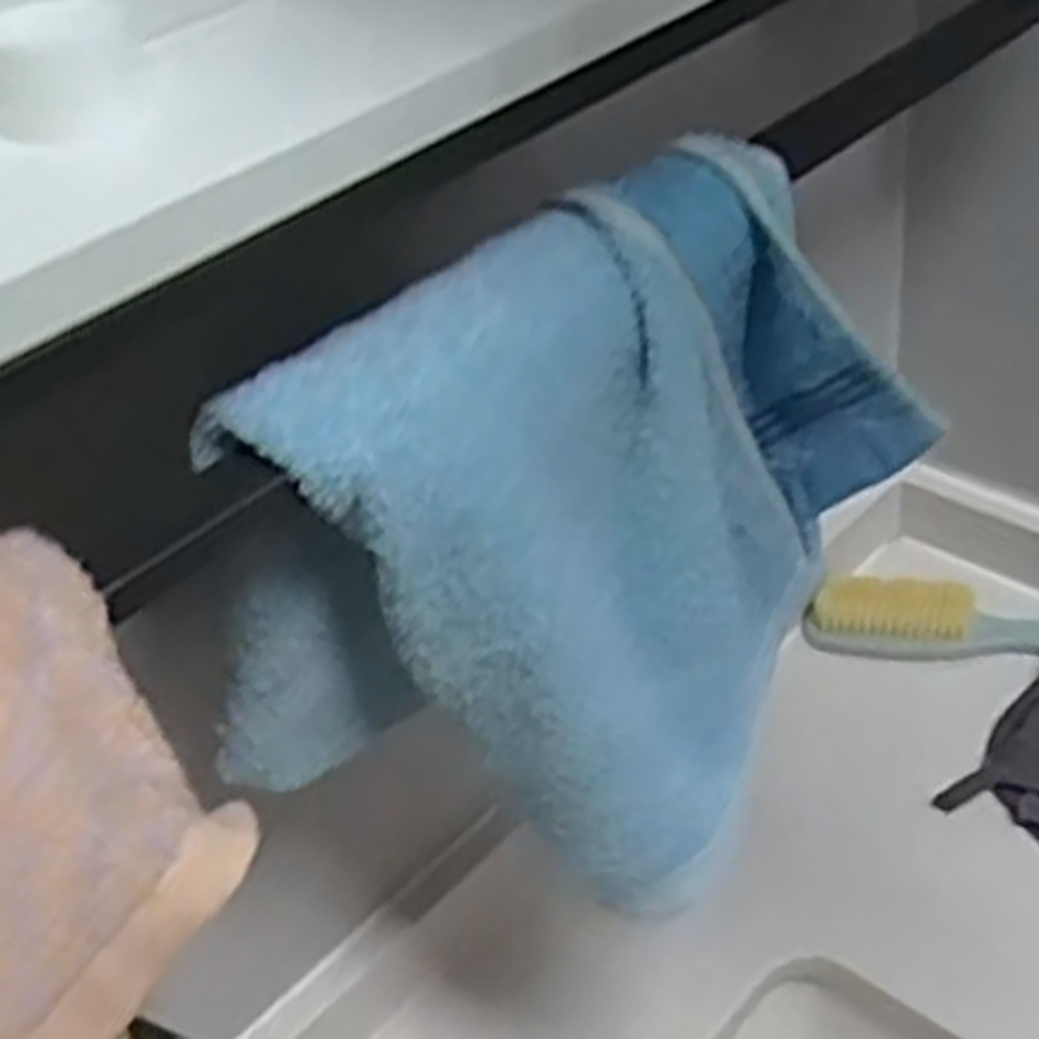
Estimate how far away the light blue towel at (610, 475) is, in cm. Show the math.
Edge pixels: (674, 145), (674, 909)
True span ≈ 21.5 cm
Span in the image = 909 - 145 = 764 px
Focal length ≈ 1460 px
Distance = focal length * true span / span in the image = 1460 * 21.5 / 764 = 41.1 cm
